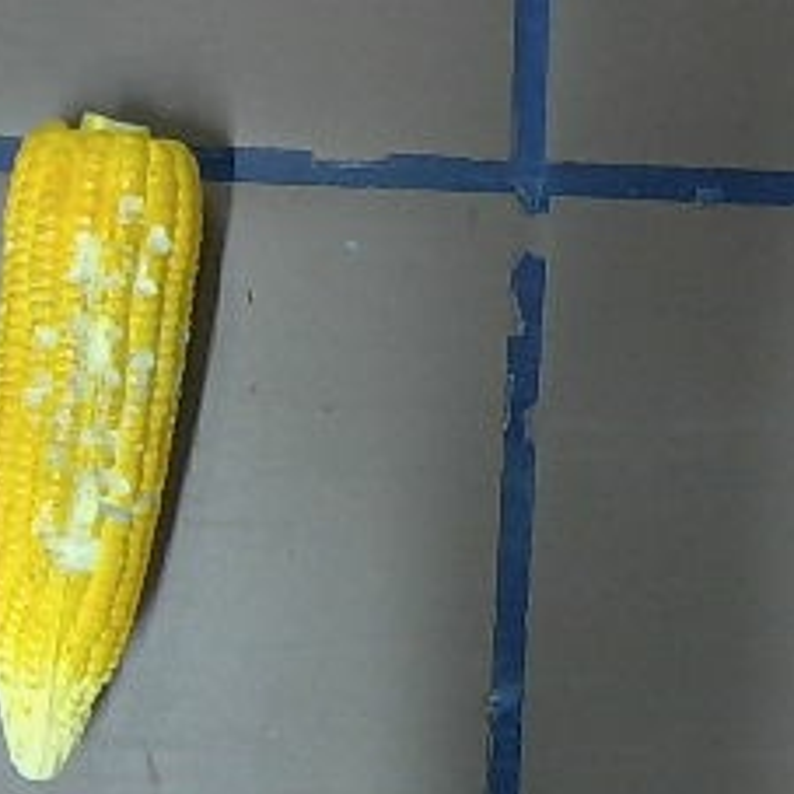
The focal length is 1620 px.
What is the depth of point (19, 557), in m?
0.435
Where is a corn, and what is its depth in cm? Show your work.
Pixel: (103, 204)
Endpoints: (51, 773), (111, 121)
Apparent size = sqrt((111 - 51)^2 + (773 - 121)^2) = 655 px
True size: about 18.3 cm
Distance = focal length * true size / apparent size = 1620 * 18.3 / 655 = 45.3 cm
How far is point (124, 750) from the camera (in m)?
0.483
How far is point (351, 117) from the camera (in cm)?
46.5
